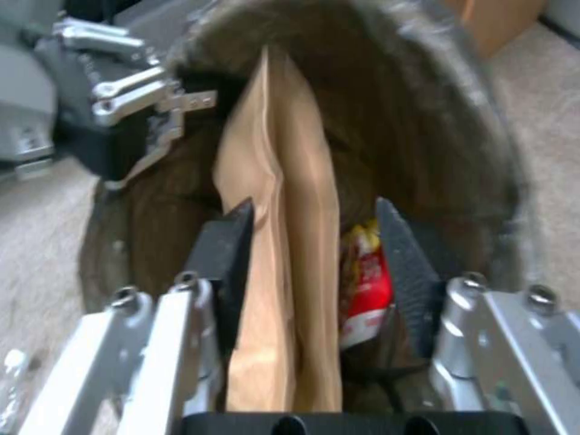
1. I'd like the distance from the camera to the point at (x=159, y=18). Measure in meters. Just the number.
0.564
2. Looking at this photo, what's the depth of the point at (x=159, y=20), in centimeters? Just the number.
56.5
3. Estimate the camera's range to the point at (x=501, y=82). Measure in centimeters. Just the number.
71.3
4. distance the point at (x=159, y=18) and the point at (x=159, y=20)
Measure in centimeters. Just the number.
0.4
